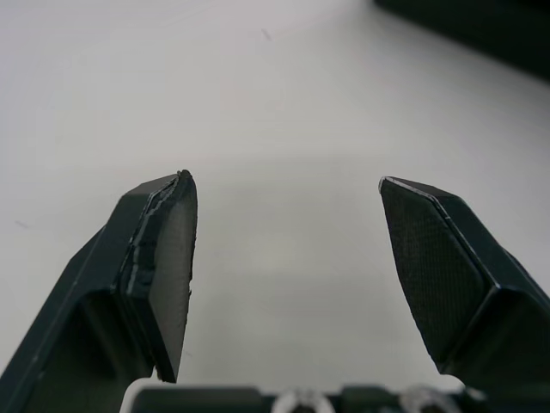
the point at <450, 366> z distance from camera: 6.7 cm
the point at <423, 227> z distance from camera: 7.4 cm
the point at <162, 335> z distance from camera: 6.1 cm
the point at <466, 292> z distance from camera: 6.0 cm
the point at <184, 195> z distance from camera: 8.0 cm
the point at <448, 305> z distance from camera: 6.6 cm
